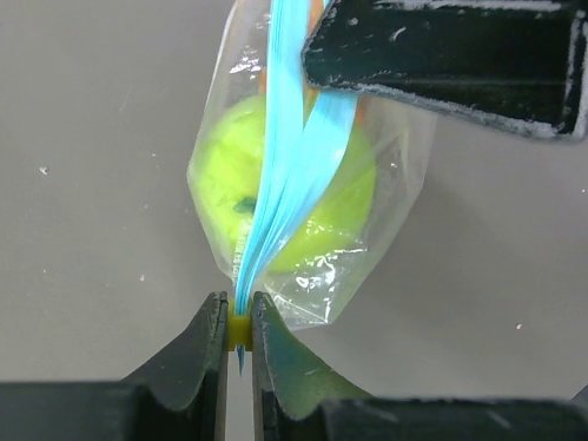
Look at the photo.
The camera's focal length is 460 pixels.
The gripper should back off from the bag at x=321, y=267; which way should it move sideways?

Left

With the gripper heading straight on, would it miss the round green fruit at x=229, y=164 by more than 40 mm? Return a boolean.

False

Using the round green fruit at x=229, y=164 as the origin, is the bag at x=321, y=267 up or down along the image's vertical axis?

Down

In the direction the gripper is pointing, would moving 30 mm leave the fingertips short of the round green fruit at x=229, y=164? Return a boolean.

True

